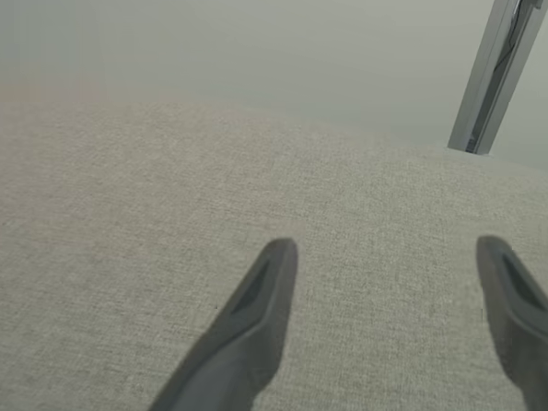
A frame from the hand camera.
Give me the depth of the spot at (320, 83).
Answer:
Somewhere near 70.7 cm.
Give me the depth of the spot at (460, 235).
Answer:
Somewhere near 27.0 cm.
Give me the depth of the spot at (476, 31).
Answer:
Somewhere near 59.0 cm.
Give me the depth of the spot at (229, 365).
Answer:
Somewhere near 7.3 cm.
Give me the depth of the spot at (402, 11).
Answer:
Somewhere near 61.1 cm.
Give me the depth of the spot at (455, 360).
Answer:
Somewhere near 19.1 cm.
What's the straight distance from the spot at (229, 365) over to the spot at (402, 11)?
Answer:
That's roughly 64.1 cm.
